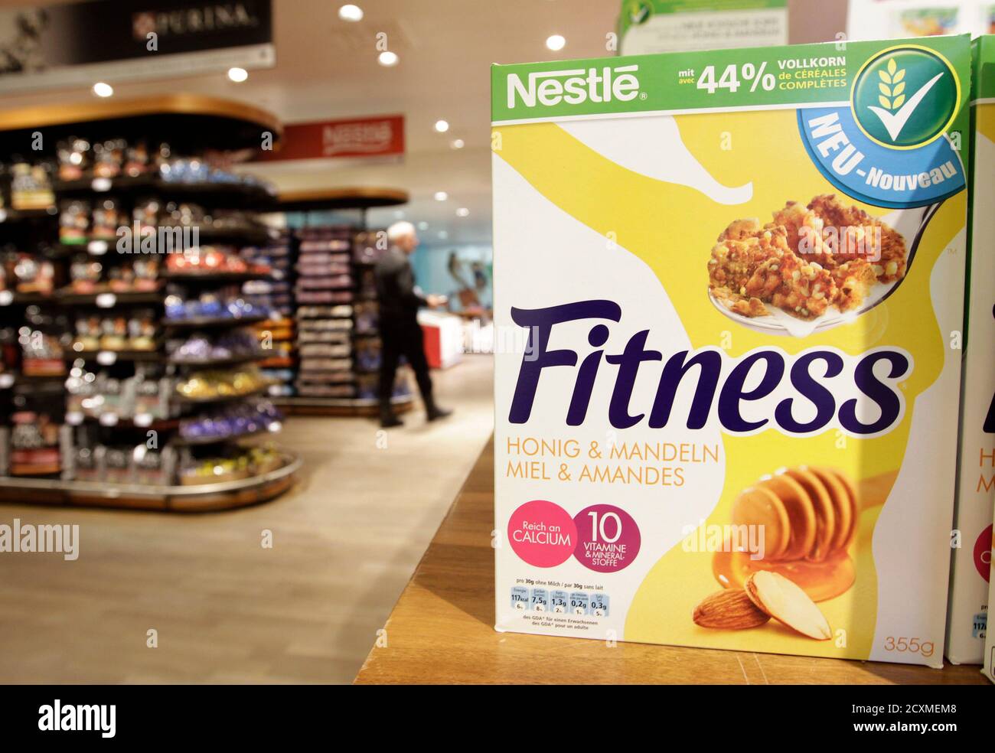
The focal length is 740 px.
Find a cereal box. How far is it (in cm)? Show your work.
Location: (730, 345)
Endpoints: (716, 643), (745, 52)
Size in the image = sqrt((745 - 716)**2 + (643 - 52)**2) = 592 px
Physical size ~ 28.5 cm
Distance from the camera = focal length * physical size / size in the image = 740 * 28.5 / 592 = 35.6 cm
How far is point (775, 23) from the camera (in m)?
0.444
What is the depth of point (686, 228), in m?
0.356
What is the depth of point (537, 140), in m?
0.364
